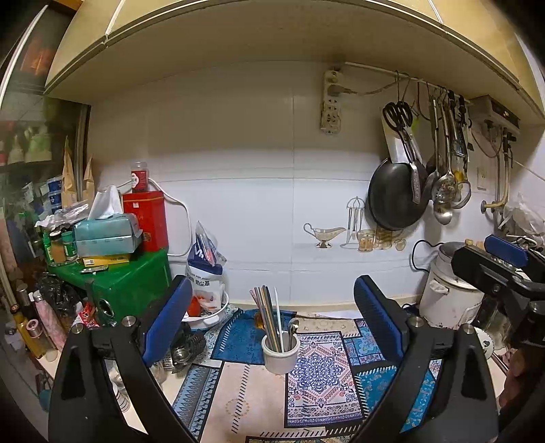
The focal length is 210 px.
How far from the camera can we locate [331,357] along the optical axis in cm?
48.0

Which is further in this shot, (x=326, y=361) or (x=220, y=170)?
(x=220, y=170)

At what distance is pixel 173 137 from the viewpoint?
1.949 ft

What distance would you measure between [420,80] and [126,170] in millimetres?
1068

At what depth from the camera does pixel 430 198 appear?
1.746 feet

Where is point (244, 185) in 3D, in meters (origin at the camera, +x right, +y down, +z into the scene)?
(-0.085, -0.101, 0.619)

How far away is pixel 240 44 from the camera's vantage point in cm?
41.0

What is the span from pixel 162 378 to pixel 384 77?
1090 millimetres

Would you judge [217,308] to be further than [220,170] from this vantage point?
No

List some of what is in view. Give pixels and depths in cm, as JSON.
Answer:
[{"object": "printed patterned mat", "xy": [316, 381], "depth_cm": 40.0}, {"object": "white holder", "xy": [280, 354], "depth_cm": 40.7}, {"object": "matt black pan", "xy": [396, 197], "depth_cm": 52.6}, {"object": "wall tiles", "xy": [258, 211], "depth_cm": 63.4}, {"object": "chopsticks", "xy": [267, 315], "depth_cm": 48.9}, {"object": "spoon", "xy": [292, 327], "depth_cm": 48.7}]

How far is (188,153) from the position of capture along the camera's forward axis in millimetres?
604

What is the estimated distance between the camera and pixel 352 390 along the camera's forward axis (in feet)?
1.162

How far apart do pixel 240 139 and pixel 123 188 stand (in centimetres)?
47.4

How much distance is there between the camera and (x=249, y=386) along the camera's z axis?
1.282ft

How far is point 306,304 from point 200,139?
0.657 metres

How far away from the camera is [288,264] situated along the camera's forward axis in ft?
2.188

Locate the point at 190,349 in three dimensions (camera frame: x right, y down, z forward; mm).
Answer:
(-220, 347, 447)

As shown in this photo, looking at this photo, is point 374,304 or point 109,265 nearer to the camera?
point 374,304
